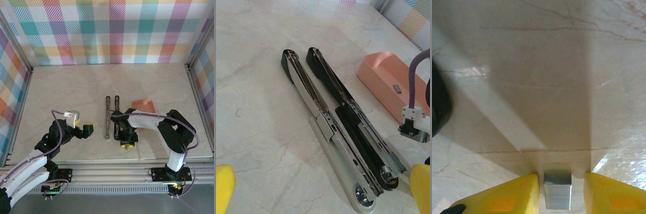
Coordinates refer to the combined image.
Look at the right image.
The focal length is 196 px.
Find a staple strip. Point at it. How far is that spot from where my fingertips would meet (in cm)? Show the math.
Where the fingertips would meet: at (560, 183), depth ~ 9.3 cm
Staple strip: at (557, 189), depth ~ 8.8 cm
Forward = object depth - fingertip depth = 8.8 - 9.3 = -0.5 cm
Right of the fingertips ~ -0.1 cm
Down from the fingertips ~ 0.1 cm
Distance = sqrt(forward**2 + right**2 + down**2) = sqrt((-0.5)**2 + (-0.1)**2 + 0.1**2) = 0.5 cm
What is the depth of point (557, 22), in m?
0.048
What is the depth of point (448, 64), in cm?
5.5
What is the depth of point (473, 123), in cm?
6.9
